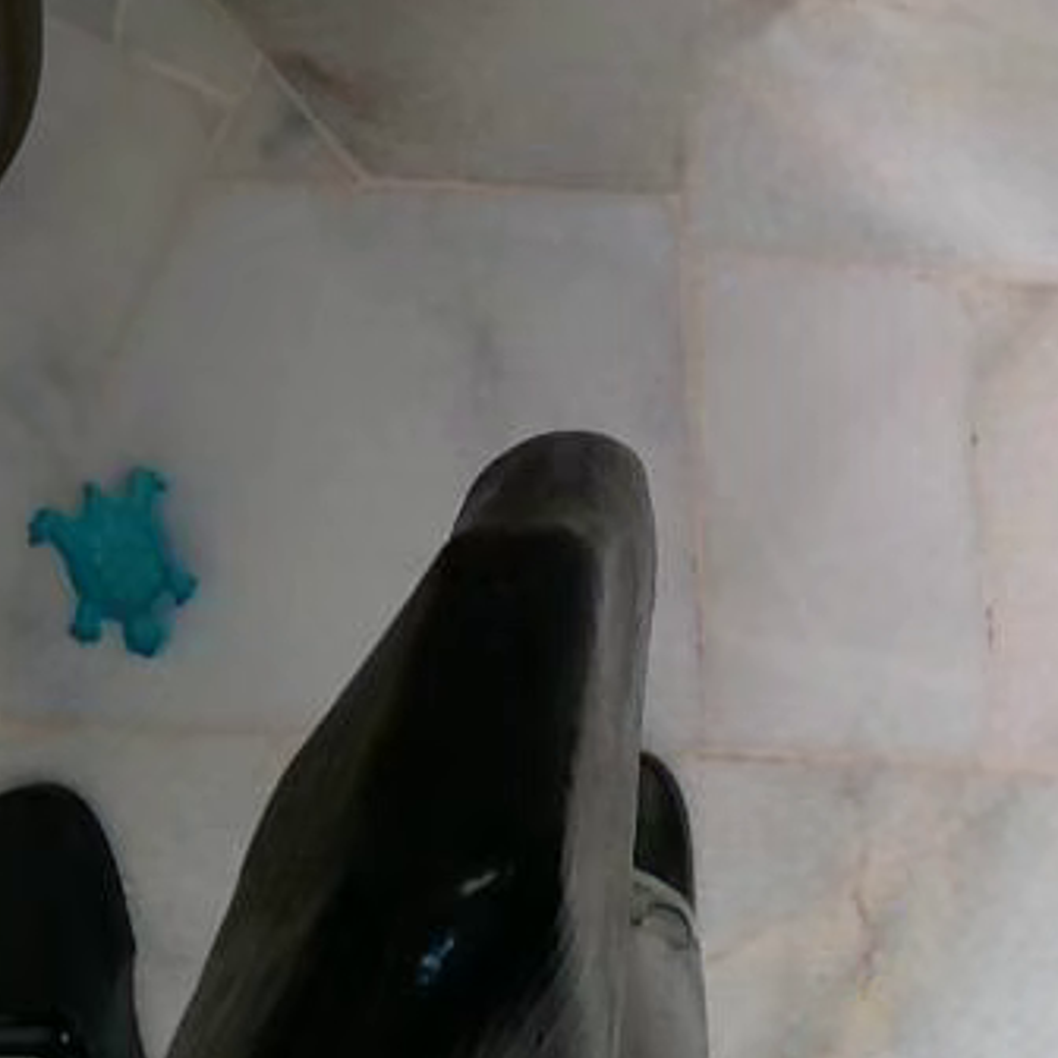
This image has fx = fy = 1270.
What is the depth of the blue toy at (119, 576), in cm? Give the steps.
Physical size ~ 9.2 cm
Endpoints: (89, 485), (146, 655)
Size in the image = sqrt((146 - 89)**2 + (655 - 485)**2) = 179 px
Depth = focal length * physical size / size in the image = 1270 * 9.2 / 179 = 65.3 cm
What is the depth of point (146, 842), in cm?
63.2
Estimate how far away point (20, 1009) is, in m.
0.582
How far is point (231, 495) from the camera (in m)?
0.655
